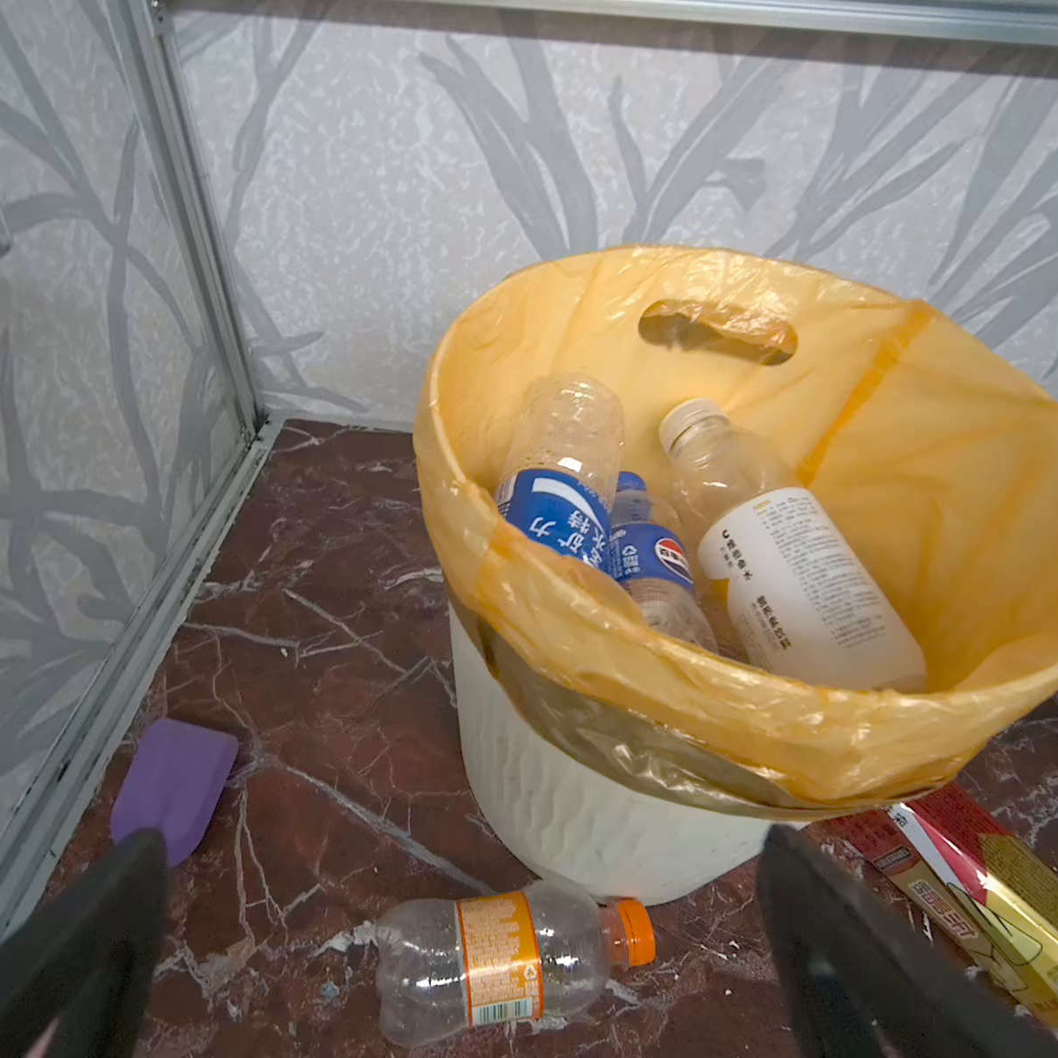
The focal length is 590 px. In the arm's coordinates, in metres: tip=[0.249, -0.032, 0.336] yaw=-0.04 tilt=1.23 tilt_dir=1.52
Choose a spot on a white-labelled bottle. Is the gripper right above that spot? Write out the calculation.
White-labelled bottle: at (790, 587)
Going straight down, the gripper lands at: (429, 1057)
Gap right in the picture ≈ 0.164 m
Gap up in the picture ≈ 0.144 m
Picture right, in the arm's axes = (cos(yaw), sin(yaw)) = (cos(-0.04), sin(-0.04)) = (0.999, -0.040)
Picture up, in the arm's axes = (-sin(yaw), cos(yaw)) = (0.040, 0.999)
Move = gap right × picture right + gap up × picture up = 0.164 × (0.999, -0.040) + 0.144 × (0.040, 0.999) = (0.170, 0.137) m
Target = tip + move = (0.249, -0.032) + (0.170, 0.137) = (0.419, 0.105) m
Distance to move = √(0.170² + 0.137²) = 0.218 m
Lined up (within 0.02 m)? 0.218 ≥ 0.02, so no
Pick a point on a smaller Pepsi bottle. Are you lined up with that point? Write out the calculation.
Smaller Pepsi bottle: at (651, 554)
Going straight down, the gripper lands at: (429, 1057)
Gap right in the picture ≈ 0.106 m
Gap up in the picture ≈ 0.171 m
Picture right, in the arm's axes = (cos(yaw), sin(yaw)) = (cos(-0.04), sin(-0.04)) = (0.999, -0.040)
Picture up, in the arm's axes = (-sin(yaw), cos(yaw)) = (0.040, 0.999)
Move = gap right × picture right + gap up × picture up = 0.106 × (0.999, -0.040) + 0.171 × (0.040, 0.999) = (0.113, 0.167) m
Target = tip + move = (0.249, -0.032) + (0.113, 0.167) = (0.362, 0.135) m
Distance to move = √(0.113² + 0.167²) = 0.202 m
Lined up (within 0.02 m)? 0.202 ≥ 0.02, so no
